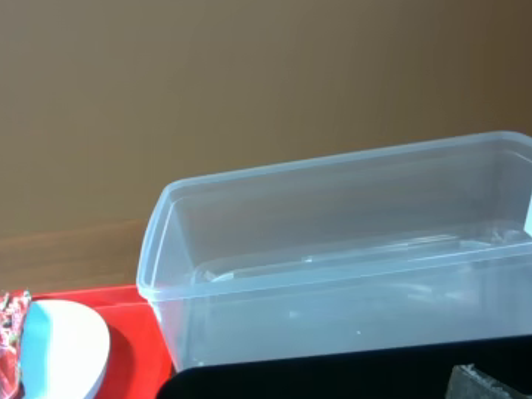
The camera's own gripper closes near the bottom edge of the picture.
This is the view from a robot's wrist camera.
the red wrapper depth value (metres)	0.43
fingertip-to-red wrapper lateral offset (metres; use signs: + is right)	-0.19
